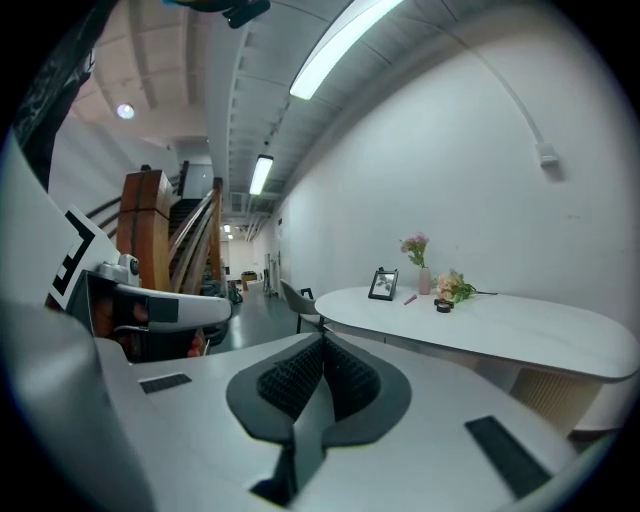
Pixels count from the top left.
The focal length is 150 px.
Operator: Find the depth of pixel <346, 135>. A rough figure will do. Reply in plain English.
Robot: The distance between the camera and pixel <346, 135> comes out to 1.3m.
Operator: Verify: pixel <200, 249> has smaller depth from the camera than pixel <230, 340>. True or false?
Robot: true
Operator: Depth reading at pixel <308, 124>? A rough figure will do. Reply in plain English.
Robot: Pixel <308, 124> sits 1.6m from the camera.
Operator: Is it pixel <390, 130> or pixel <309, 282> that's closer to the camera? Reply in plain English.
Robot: Of the two, pixel <390, 130> and pixel <309, 282>, the one nearest the camera is pixel <390, 130>.
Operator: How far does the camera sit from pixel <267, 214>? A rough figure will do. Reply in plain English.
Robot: The image puts pixel <267, 214> at a depth of 4.0m.
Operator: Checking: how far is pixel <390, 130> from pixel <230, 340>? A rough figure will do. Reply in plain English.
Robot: Pixel <390, 130> and pixel <230, 340> are 2.7m apart.
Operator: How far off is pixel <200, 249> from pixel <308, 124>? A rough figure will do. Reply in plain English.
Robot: The segment joining pixel <308, 124> and pixel <200, 249> has a length of 2.0m.
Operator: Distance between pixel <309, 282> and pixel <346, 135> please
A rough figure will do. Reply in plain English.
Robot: The real-world distance between pixel <309, 282> and pixel <346, 135> is approximately 1.9m.
